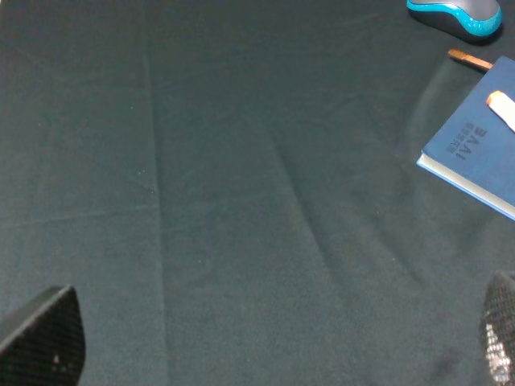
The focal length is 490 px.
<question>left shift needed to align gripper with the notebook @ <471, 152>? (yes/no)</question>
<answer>No.</answer>
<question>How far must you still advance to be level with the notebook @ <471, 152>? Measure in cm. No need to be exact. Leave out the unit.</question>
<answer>30</answer>
